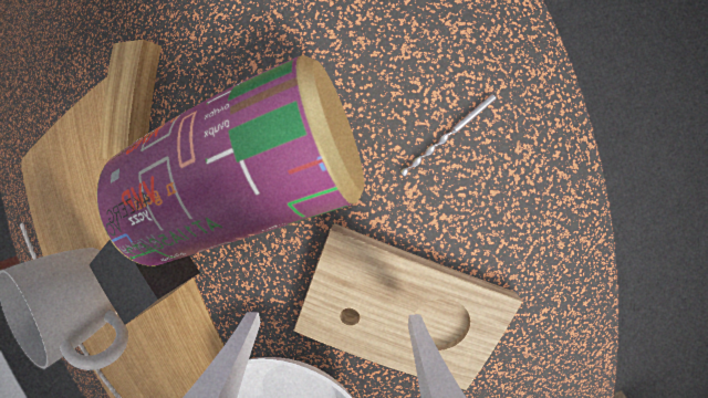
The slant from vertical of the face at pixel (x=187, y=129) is 58 deg.
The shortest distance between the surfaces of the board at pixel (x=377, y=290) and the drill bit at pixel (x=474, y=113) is 4 centimeters.
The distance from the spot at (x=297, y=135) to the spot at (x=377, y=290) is 10 centimeters.
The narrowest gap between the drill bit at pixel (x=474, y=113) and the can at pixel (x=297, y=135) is 2 centimeters.
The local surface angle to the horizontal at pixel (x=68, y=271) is 86 deg.
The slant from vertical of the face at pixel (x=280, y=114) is 80 deg.
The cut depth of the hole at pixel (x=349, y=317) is 1 centimeter.
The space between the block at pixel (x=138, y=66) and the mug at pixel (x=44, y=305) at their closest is 8 centimeters.
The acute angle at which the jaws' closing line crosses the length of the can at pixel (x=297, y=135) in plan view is 19 deg.
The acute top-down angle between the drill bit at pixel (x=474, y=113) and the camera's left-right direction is 41 deg.
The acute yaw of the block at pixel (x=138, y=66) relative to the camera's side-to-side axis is 81 deg.
